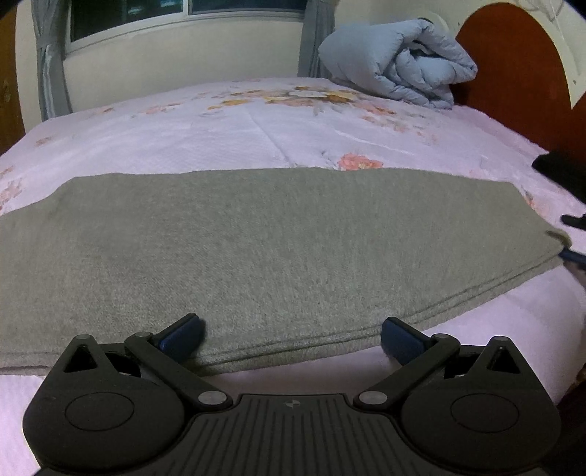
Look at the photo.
I need to know if the surface at x=440, y=202 is closer than 40 cm to the camera. Return a boolean.
Answer:
True
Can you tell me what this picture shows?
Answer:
A dark grey-green piece of folded fabric, possibly clothing, lies across a bed with a floral pink-white sheet, with a black gripper in front and a bundled blue-grey cover behind.
What margin of depth does the surface at x=182, y=81 have over the bed near x=293, y=128? Use a full sentence.
Answer:
The depth gap between the bed near x=293, y=128 and the farther surface at x=182, y=81 is 89.2 cm.
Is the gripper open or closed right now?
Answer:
It's open.
